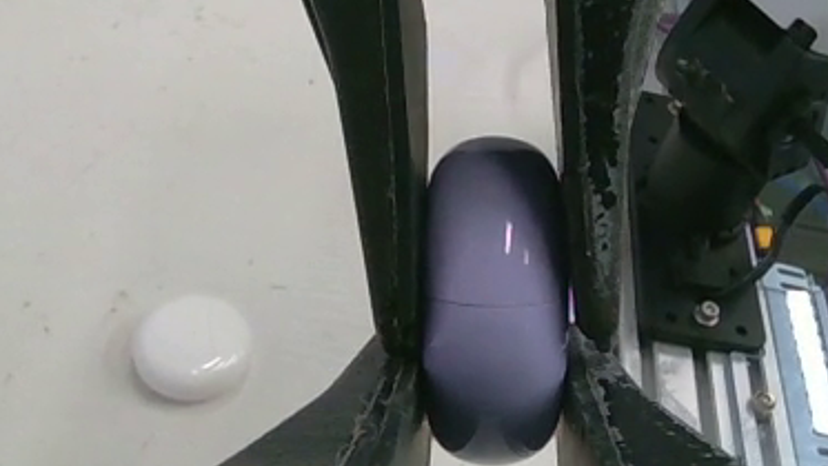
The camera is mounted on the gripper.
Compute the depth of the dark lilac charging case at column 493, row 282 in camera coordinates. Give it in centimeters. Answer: 11.3cm
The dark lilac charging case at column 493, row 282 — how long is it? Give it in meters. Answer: 0.046m
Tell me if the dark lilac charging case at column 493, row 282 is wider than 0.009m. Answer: yes
